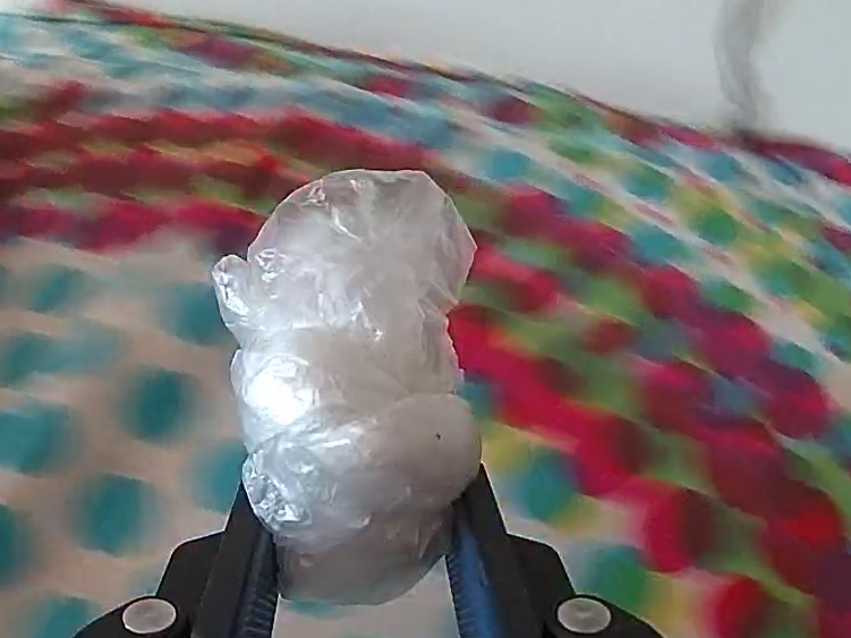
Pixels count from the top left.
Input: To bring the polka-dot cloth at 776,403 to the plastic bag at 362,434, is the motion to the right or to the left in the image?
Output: left
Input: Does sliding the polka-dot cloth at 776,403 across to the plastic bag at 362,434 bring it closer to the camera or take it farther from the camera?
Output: closer
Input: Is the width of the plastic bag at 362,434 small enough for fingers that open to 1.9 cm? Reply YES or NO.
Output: NO
